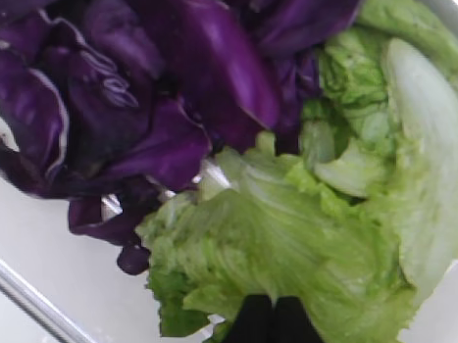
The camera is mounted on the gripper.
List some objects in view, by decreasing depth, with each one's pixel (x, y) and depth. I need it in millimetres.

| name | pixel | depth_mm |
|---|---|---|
| green lettuce leaf | [170, 289] | 153 |
| purple cabbage leaf | [175, 148] | 150 |
| green lettuce leaf | [326, 132] | 150 |
| purple cabbage leaf | [110, 114] | 143 |
| green lettuce leaf | [357, 170] | 141 |
| green lettuce leaf | [370, 123] | 139 |
| green lettuce leaf | [351, 74] | 139 |

